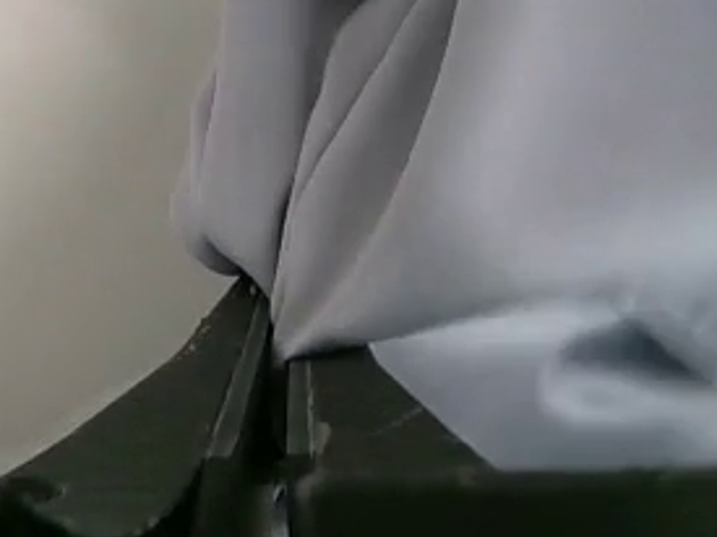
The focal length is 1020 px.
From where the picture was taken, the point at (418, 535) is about 3.3cm away.
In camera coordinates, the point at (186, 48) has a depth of 22.9cm.
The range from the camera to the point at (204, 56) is 23.0cm.
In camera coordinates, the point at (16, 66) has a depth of 22.5cm.
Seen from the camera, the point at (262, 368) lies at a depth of 10.7cm.
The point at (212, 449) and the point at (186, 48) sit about 16.0cm from each other.
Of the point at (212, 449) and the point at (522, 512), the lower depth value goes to the point at (522, 512).
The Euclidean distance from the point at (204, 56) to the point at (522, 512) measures 20.9cm.
